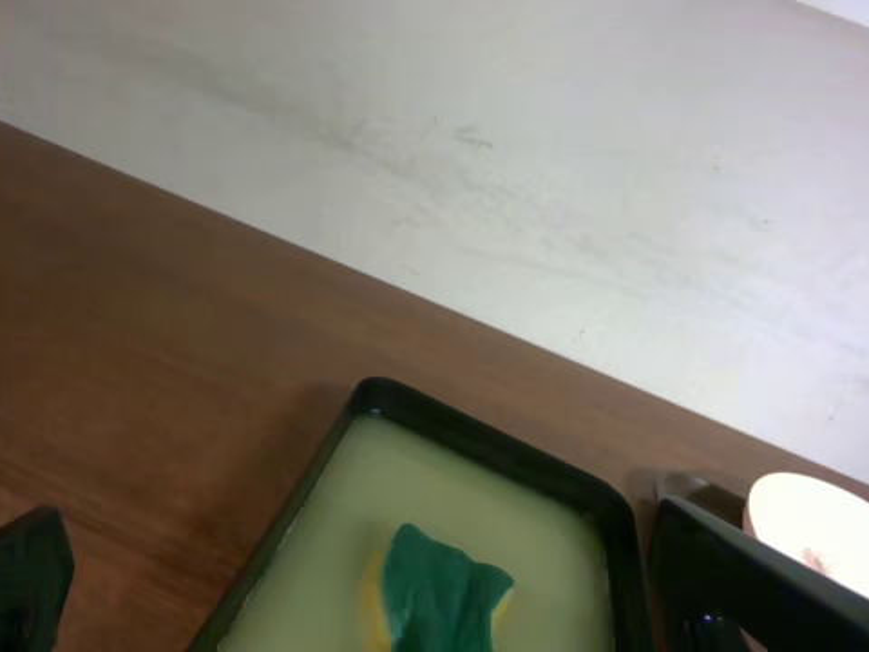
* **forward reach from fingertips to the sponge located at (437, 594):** 0.135 metres
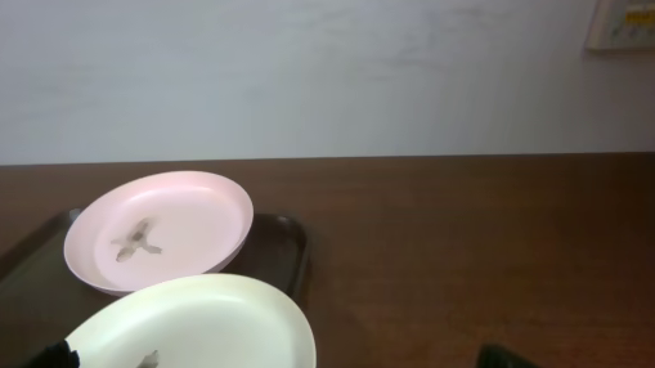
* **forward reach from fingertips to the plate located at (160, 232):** 0.324 metres
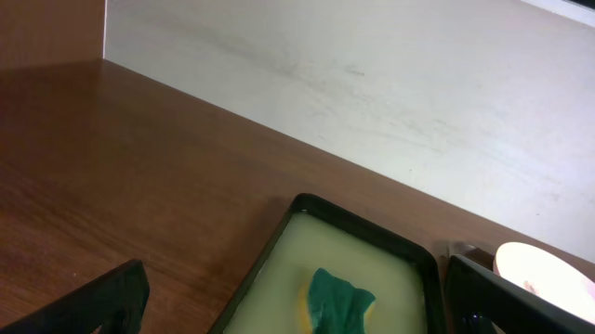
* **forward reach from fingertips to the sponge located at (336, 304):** 0.135 metres
